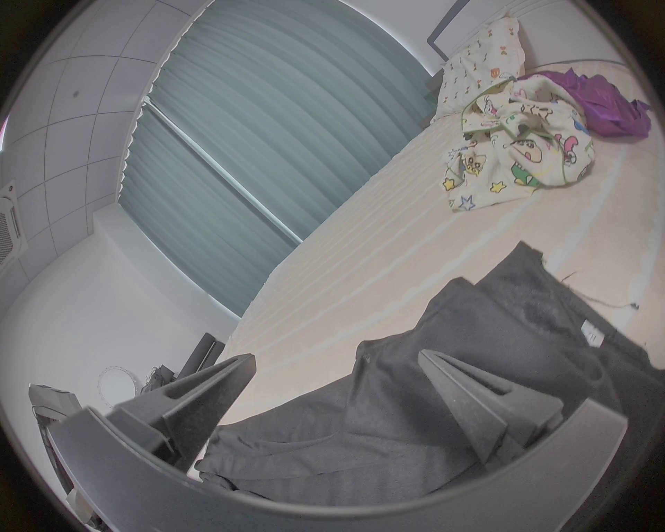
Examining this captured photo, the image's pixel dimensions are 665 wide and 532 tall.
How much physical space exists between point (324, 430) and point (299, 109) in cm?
170.1

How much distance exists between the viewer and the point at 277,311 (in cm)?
58.6

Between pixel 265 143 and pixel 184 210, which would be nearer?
pixel 265 143

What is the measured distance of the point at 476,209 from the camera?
20.1cm

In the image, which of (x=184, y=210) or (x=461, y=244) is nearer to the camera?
(x=461, y=244)

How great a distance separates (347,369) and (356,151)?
4.857 feet

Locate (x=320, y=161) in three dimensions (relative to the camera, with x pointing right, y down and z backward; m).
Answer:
(-0.095, -0.842, -1.315)

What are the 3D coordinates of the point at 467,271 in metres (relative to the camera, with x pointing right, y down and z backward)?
(0.143, 0.005, -0.162)

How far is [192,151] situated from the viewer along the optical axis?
126.4 cm

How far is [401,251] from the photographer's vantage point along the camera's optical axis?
28.4 centimetres

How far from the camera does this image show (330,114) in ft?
3.671

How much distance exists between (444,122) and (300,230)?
1.357 meters

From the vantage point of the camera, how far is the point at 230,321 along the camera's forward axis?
7.316ft

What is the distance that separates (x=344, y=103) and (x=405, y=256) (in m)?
1.451

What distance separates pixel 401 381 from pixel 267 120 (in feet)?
5.685

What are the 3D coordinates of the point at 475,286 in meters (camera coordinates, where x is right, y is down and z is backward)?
(0.130, 0.018, -0.135)

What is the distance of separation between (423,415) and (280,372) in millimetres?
282

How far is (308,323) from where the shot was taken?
360 millimetres

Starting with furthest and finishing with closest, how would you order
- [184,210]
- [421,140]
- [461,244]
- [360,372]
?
[184,210]
[421,140]
[461,244]
[360,372]

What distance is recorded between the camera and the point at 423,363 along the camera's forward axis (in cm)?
8.4

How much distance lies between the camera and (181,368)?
1513 millimetres

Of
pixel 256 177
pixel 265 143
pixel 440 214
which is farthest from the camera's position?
pixel 256 177

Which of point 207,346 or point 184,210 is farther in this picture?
point 207,346
